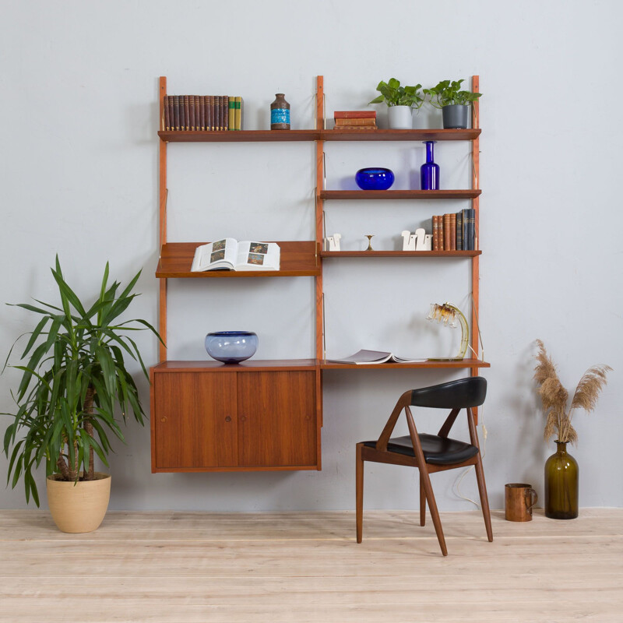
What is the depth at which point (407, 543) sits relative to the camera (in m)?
3.11

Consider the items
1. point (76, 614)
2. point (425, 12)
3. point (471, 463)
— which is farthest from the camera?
point (425, 12)

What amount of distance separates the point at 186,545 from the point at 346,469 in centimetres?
99

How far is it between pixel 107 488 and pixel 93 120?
1.99 m

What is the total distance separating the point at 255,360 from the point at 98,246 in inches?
42.5

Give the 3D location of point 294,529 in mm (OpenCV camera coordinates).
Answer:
(-84, 1093, 3322)

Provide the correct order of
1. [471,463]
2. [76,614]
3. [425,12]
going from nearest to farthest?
[76,614] → [471,463] → [425,12]

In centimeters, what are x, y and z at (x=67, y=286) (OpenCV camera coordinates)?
(-123, -13, 334)

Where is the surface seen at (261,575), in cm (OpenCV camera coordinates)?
(-21, 108, 272)

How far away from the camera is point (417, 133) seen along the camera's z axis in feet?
11.5

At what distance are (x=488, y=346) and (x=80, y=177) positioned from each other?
8.06ft

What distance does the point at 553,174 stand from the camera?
12.1ft

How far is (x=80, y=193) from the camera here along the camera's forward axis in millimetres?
3693

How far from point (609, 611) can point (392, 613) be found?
77 centimetres

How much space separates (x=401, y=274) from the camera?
3.69 meters

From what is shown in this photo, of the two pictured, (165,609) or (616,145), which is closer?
(165,609)

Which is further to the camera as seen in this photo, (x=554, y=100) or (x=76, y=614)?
(x=554, y=100)

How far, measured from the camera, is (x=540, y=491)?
12.1 ft

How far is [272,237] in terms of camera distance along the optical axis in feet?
12.1

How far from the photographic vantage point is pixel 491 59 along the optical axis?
3.67 meters

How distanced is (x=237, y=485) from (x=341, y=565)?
1009 millimetres

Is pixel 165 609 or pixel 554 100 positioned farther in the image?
pixel 554 100

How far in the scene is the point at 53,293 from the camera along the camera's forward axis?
12.1 feet
